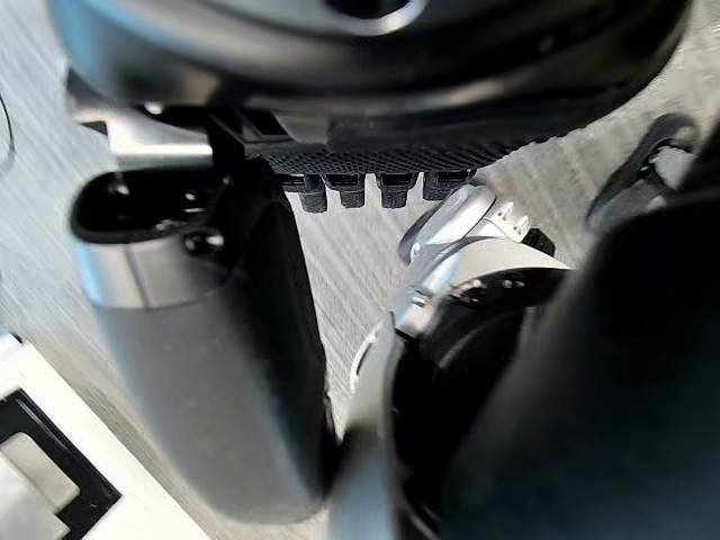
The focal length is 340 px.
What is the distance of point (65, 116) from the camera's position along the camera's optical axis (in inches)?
31.86

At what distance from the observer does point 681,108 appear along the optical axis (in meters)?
0.473

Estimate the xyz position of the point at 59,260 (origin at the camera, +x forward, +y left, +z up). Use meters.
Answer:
(1.069, 0.977, 0.047)

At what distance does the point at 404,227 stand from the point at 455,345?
1.803 feet

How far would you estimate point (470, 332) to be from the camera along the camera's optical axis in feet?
0.416

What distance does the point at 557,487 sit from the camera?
0.045 m

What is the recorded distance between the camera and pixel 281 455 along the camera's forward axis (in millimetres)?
68

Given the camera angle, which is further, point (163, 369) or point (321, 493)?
point (321, 493)

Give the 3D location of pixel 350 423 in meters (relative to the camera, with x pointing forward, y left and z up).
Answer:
(0.094, 0.005, -0.041)

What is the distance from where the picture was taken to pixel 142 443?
4.513 ft

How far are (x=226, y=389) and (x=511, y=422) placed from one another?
4.7 cm

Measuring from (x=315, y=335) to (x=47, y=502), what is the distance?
1375 millimetres

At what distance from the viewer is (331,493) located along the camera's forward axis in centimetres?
8.2

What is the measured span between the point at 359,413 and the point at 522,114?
0.263ft

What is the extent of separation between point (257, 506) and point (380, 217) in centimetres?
61.9

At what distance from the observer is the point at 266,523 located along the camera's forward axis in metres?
0.077

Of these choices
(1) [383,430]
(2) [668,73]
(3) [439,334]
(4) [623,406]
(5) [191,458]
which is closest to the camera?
(4) [623,406]

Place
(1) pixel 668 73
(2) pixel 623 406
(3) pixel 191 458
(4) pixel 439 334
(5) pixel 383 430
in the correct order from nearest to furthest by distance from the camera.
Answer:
1. (2) pixel 623 406
2. (3) pixel 191 458
3. (5) pixel 383 430
4. (4) pixel 439 334
5. (1) pixel 668 73

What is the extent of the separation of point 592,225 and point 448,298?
53.3cm

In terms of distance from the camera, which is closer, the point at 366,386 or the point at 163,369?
the point at 163,369

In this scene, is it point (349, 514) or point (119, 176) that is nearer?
point (119, 176)

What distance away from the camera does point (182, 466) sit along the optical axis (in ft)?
0.209

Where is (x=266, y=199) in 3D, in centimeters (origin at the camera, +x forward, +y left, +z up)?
(5.8, 1.7, 1.3)
